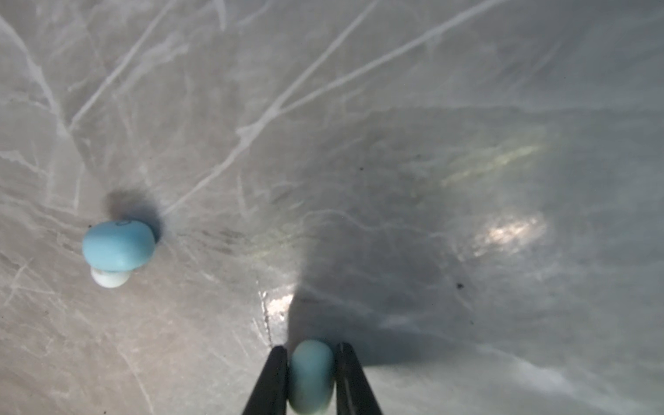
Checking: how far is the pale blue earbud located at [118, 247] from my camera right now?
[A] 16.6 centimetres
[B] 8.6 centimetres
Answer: B
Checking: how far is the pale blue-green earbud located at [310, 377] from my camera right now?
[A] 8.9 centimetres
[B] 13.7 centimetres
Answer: A
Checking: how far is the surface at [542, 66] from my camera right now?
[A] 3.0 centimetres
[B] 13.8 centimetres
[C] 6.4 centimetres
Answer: C
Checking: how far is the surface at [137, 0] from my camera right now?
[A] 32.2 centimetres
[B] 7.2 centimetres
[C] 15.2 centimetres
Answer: B
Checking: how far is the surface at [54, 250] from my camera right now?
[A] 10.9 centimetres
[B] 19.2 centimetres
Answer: A
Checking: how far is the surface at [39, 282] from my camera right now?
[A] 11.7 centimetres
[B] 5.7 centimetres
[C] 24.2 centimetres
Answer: A
